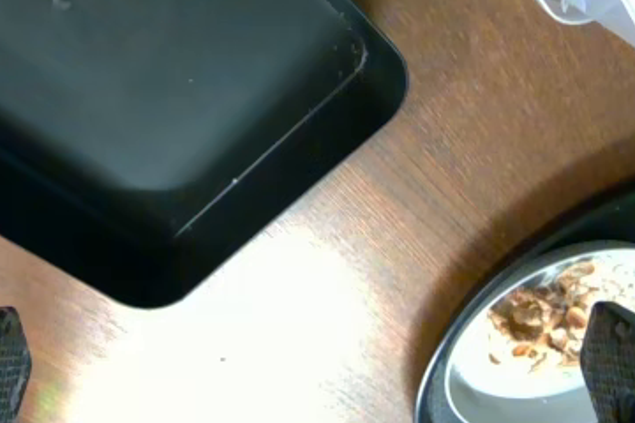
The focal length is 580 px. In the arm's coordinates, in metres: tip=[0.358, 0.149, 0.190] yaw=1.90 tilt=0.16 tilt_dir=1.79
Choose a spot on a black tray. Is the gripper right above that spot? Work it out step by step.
Black tray: pixel (48, 25)
Spot straight below the gripper: (246, 17)
Offset right in the picture ≈ -0.088 m
Offset up in the picture ≈ -0.001 m
Picture right, in the arm's axes = (cos(yaw), sin(yaw)) = (cos(1.90), sin(1.90)) = (-0.323, 0.946)
Picture up, in the arm's axes = (-sin(yaw), cos(yaw)) = (-0.946, -0.323)
Move = offset right × picture right + offset up × picture up = -0.088 × (-0.323, 0.946) + (-0.001) × (-0.946, -0.323) = (0.029, -0.083) m
New position = tip + move = (0.358, 0.149) + (0.029, -0.083) = (0.387, 0.066) m
Length of the move = √(0.029² + (-0.083)²) = 0.088 m
Lined up (within 0.02 m)? 0.088 ≥ 0.02, so no
